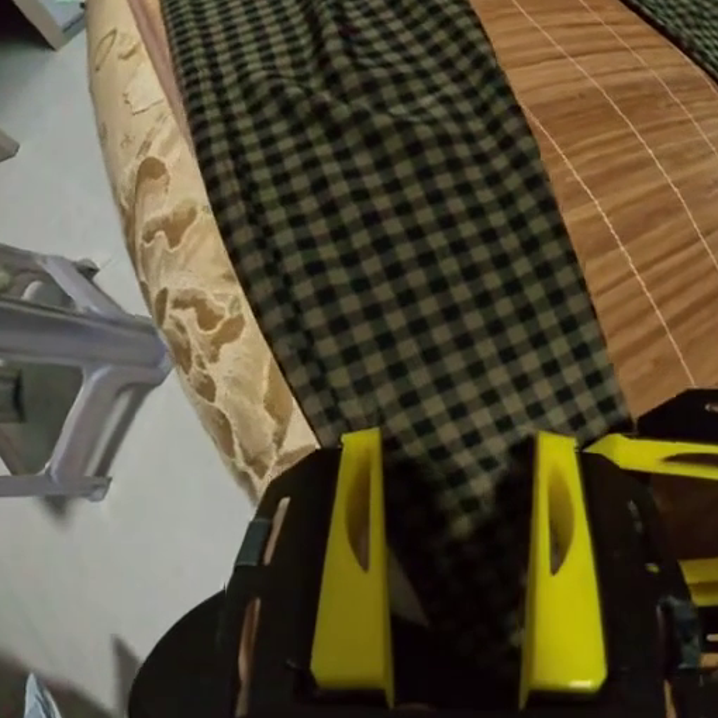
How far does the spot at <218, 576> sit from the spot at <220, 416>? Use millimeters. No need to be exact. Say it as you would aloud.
eight hundred thirty-two millimetres
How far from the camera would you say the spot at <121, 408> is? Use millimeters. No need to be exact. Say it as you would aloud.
nine hundred thirty-four millimetres
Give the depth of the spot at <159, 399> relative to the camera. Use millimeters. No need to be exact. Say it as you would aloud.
nine hundred sixty-three millimetres
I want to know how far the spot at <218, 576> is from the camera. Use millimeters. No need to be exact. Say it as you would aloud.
eight hundred eighty-three millimetres
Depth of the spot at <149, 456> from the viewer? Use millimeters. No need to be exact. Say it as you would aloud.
nine hundred forty-five millimetres
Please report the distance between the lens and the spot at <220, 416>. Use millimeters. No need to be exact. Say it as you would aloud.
two hundred sixty-five millimetres
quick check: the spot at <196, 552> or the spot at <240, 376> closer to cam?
the spot at <240, 376>
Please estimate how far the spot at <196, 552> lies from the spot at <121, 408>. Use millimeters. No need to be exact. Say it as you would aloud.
four hundred millimetres
